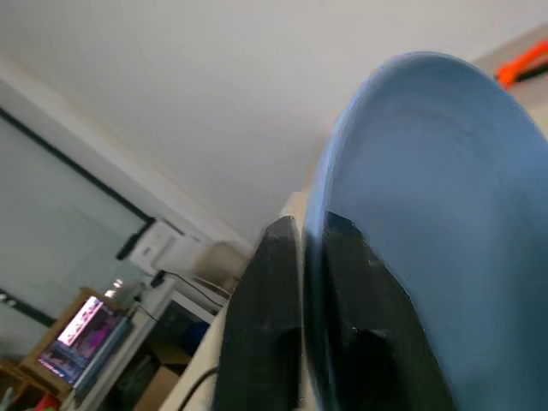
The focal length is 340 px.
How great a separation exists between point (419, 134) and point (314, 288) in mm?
100

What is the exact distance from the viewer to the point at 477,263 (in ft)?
0.518

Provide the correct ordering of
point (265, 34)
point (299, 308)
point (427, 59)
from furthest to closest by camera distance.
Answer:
point (265, 34)
point (427, 59)
point (299, 308)

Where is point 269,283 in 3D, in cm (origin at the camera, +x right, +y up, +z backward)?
(0.0, -1.5, -6.6)

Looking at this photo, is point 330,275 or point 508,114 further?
point 508,114

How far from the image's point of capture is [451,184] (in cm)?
15.9

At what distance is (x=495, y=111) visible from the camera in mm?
162

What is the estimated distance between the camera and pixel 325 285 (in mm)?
71

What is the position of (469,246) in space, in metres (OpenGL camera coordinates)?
(0.095, -0.019, -0.158)

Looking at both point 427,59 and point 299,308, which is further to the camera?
point 427,59

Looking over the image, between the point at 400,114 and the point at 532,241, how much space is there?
0.340 feet

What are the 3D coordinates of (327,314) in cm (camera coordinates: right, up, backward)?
(1.2, -2.2, -6.9)

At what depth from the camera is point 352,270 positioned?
0.069m

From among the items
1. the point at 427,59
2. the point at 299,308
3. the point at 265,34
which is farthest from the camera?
the point at 265,34

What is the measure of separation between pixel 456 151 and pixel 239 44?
795 mm

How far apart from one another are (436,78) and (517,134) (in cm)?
6.7

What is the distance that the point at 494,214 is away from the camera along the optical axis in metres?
0.171

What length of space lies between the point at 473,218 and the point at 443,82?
2.69 inches

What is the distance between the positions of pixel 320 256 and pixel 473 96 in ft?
0.424

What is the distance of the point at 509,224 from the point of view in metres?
0.171

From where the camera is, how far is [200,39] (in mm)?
869

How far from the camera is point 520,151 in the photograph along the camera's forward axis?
17.1 cm

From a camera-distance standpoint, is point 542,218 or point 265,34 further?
point 265,34
